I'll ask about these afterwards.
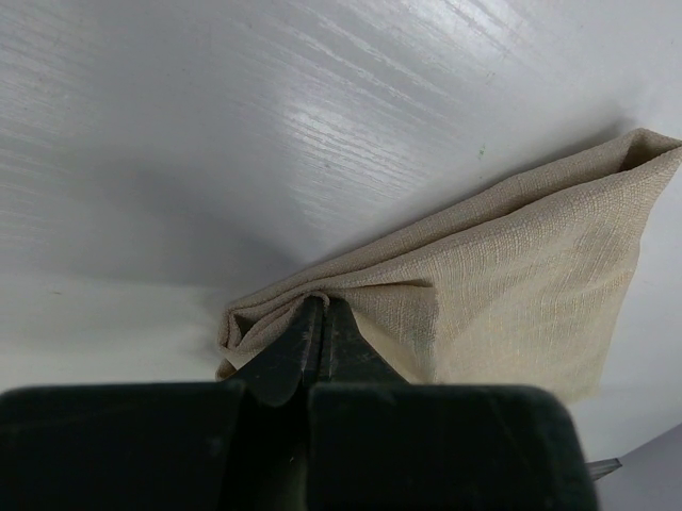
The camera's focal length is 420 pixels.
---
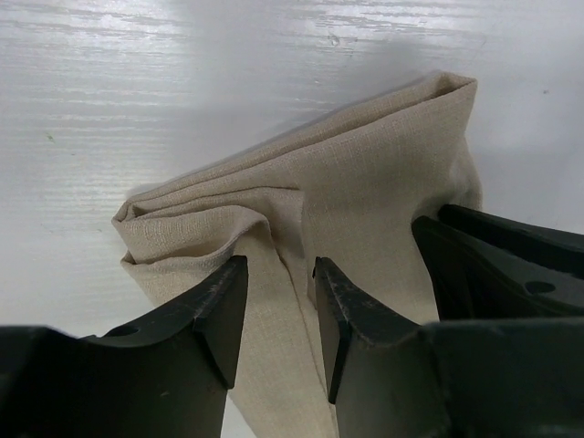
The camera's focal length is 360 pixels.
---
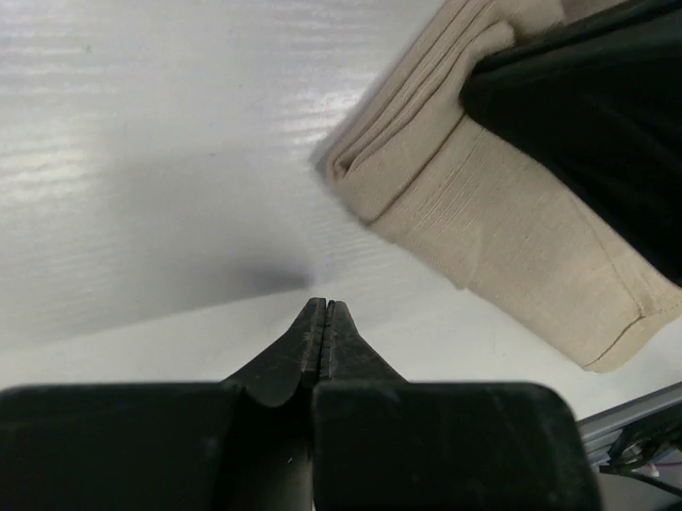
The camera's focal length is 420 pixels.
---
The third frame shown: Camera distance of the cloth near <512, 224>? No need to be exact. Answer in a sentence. The scene depth at the cloth near <512, 224> is 17 cm.
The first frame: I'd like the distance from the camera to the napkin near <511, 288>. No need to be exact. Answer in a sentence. Measured from the camera, the napkin near <511, 288> is 18 cm away.
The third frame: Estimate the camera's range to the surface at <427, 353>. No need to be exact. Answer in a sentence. The photo places the surface at <427, 353> at a depth of 21 cm.
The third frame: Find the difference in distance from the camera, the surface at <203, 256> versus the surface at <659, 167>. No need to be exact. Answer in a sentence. From the viewpoint, the surface at <203, 256> is farther than the surface at <659, 167> by approximately 4 cm.
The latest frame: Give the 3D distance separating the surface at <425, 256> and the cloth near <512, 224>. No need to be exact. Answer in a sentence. A string stretched from the surface at <425, 256> to the cloth near <512, 224> would measure 4 cm.
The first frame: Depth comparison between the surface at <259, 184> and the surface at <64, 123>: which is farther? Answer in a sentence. Out of the surface at <259, 184> and the surface at <64, 123>, the one further from the camera is the surface at <259, 184>.
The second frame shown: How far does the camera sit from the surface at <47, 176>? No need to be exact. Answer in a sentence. The surface at <47, 176> is at a depth of 15 cm.
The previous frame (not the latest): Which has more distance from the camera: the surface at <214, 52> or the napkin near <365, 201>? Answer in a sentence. Between the napkin near <365, 201> and the surface at <214, 52>, the object deeper in the scene is the napkin near <365, 201>.
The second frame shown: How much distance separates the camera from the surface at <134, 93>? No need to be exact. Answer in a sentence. Measured from the camera, the surface at <134, 93> is 14 cm away.
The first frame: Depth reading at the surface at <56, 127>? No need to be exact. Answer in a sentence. Seen from the camera, the surface at <56, 127> lies at a depth of 9 cm.
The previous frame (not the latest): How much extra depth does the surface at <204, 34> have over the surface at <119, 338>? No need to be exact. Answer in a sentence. Measured from the camera, the surface at <204, 34> sits behind the surface at <119, 338> by 7 cm.
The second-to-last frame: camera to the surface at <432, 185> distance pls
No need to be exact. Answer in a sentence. Judging by eye, the surface at <432, 185> is 17 cm from the camera.
